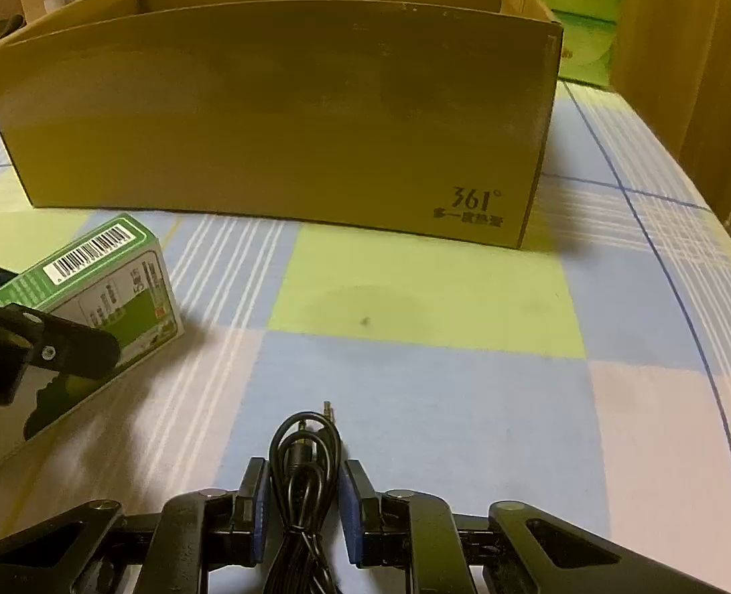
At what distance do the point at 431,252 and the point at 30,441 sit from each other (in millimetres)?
217

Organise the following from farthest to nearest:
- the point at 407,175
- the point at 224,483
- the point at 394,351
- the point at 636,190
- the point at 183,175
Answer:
the point at 636,190 → the point at 183,175 → the point at 407,175 → the point at 394,351 → the point at 224,483

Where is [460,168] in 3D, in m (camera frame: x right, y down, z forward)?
(0.048, -0.065, 0.243)

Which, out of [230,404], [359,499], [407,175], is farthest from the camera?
[407,175]

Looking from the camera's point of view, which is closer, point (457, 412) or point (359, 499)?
point (359, 499)

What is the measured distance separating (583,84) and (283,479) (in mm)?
550

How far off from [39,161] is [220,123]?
0.143 m

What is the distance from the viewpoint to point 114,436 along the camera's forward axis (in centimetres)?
17.5

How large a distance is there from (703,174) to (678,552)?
0.890m

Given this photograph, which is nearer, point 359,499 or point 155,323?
point 359,499

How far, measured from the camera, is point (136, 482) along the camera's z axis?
16.2 cm

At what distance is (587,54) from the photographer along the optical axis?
0.471 metres

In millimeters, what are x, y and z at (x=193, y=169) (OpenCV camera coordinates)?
(-96, -75, 269)

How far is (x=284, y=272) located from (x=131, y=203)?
0.410ft

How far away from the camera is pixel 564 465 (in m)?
0.175

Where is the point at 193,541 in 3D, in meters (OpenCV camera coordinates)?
(-0.027, 0.039, 0.070)

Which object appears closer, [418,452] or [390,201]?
[418,452]

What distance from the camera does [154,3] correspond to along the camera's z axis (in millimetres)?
382

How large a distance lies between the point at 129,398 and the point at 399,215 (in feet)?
0.544

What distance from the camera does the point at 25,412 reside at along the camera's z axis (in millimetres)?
160

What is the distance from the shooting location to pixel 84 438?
6.82 inches

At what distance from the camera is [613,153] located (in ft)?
1.246

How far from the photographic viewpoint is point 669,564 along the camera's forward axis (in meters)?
0.142
